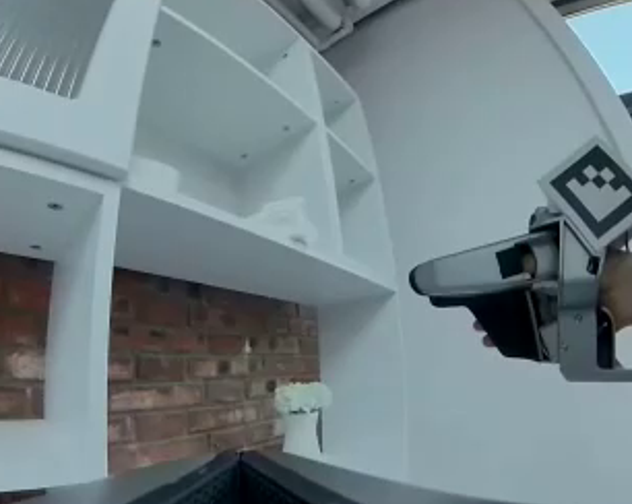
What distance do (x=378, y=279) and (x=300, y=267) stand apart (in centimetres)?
24.0

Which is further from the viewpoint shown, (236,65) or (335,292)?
(335,292)

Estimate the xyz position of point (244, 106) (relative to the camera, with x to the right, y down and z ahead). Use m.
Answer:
(-0.127, -0.287, 0.583)

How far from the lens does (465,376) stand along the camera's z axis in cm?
91.1

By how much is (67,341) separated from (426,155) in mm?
1215

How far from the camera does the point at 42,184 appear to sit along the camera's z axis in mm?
197

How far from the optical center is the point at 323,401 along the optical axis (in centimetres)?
59.0

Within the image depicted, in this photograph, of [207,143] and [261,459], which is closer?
[261,459]

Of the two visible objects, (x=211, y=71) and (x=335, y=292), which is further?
(x=335, y=292)

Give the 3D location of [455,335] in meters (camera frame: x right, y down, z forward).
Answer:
(0.447, 0.249, 0.963)

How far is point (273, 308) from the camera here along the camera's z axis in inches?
34.06

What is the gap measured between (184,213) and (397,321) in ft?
1.986

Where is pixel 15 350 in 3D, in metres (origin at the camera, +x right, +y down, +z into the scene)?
(-0.444, 0.135, 0.313)

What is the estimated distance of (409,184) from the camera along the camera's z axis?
1172mm

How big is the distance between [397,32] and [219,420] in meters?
1.703

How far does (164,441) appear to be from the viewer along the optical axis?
1.568ft

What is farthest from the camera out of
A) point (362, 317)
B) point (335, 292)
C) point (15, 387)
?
point (362, 317)

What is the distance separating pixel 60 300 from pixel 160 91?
1.375 ft

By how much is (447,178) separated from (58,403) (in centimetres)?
120.5

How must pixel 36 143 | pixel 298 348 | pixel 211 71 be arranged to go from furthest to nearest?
pixel 298 348 → pixel 211 71 → pixel 36 143

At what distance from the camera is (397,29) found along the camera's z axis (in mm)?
1369

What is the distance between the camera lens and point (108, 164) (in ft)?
0.756

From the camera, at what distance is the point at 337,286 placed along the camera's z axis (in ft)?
2.293
